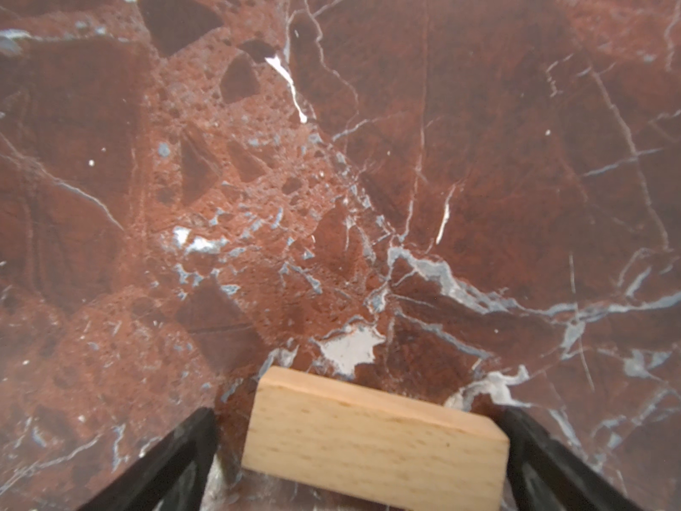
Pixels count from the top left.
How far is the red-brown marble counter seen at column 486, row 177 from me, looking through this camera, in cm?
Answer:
About 10.0 centimeters.
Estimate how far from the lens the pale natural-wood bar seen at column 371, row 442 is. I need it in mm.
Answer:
About 82 millimeters.
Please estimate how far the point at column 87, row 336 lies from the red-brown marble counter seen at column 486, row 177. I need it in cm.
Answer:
About 15.1 centimeters.
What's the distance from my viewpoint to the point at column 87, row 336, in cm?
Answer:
About 10.6 centimeters.
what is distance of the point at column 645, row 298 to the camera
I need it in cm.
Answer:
About 9.4 centimeters.
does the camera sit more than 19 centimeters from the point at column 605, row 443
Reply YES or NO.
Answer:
NO.
